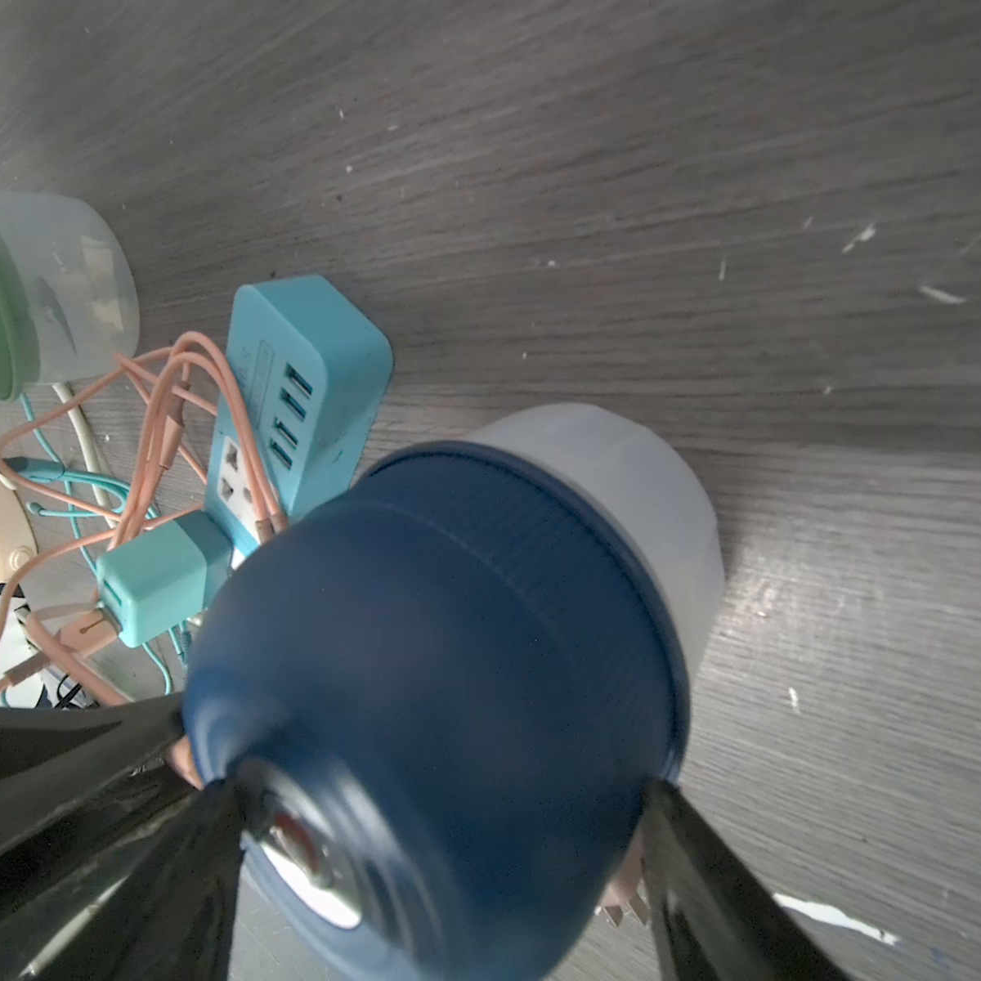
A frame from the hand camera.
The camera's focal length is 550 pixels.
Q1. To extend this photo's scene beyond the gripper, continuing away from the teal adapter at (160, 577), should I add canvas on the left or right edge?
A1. right

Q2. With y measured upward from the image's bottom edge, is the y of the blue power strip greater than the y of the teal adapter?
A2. yes

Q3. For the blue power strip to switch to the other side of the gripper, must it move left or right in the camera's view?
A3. right

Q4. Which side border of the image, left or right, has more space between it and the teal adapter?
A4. right

